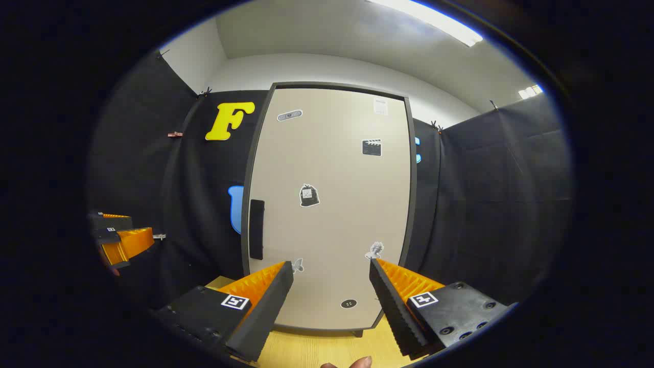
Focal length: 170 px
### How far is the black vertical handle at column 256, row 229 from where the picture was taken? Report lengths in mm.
The camera is 331 millimetres from the black vertical handle at column 256, row 229.

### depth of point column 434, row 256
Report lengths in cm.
Maybe 81.3 centimetres.

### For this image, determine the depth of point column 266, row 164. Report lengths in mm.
It's roughly 351 millimetres from the lens.

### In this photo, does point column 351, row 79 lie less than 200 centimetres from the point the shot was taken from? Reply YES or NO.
YES.

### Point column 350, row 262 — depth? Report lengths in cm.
I'd say 33.5 centimetres.

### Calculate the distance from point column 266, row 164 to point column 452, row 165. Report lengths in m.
~1.070 metres

